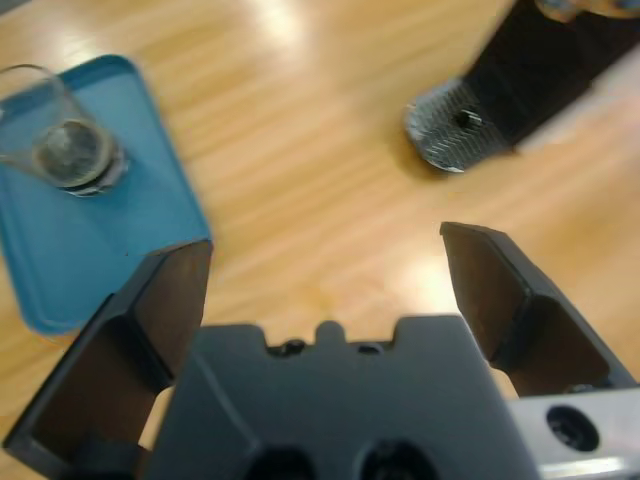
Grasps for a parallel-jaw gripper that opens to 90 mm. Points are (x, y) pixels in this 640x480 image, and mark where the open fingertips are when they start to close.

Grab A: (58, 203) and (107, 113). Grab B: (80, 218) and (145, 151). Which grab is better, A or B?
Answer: A

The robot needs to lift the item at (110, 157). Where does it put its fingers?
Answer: [[47, 190], [109, 123]]

